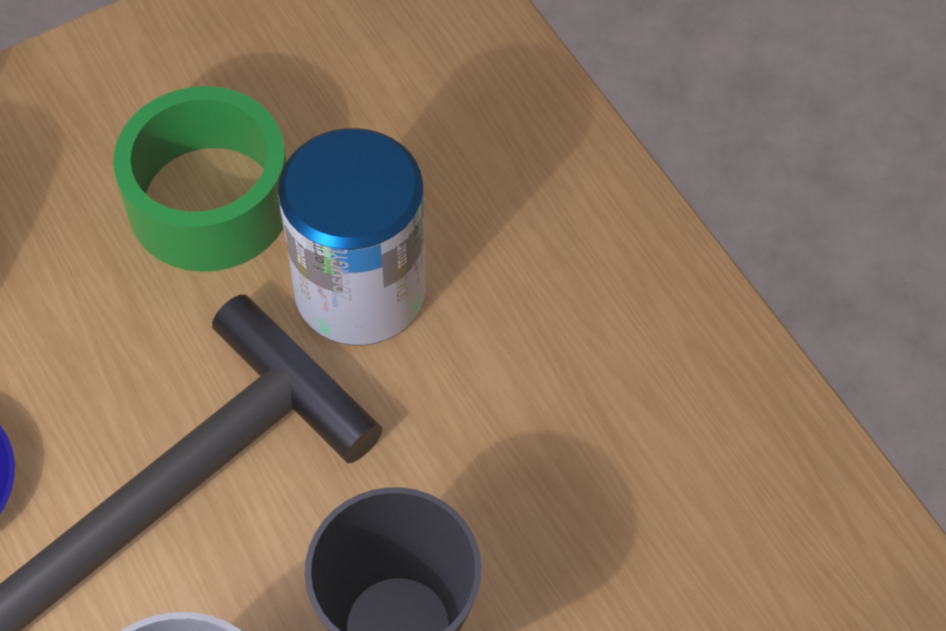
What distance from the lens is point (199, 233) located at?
911mm

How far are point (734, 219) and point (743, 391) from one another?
0.974 metres

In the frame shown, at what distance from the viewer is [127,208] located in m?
0.929

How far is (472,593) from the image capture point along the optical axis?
2.505 feet

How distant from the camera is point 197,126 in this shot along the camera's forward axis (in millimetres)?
967

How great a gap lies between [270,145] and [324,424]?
6.53 inches

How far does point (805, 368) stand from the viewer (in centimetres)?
92.0

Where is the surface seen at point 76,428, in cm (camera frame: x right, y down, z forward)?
(-21.4, 6.1, 89.7)

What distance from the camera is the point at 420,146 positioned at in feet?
3.249

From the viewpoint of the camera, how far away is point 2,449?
872mm

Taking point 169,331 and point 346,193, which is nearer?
point 346,193

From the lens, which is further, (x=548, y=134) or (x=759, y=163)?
(x=759, y=163)

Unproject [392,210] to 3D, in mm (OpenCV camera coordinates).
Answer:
(-41, -53, 837)

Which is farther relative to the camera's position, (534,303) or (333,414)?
(534,303)

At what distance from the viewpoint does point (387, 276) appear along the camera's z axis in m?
0.864

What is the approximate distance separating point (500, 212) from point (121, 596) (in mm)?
306

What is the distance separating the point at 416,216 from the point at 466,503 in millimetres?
155

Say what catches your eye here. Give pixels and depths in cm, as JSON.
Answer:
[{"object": "can", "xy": [355, 234], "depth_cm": 83.0}]
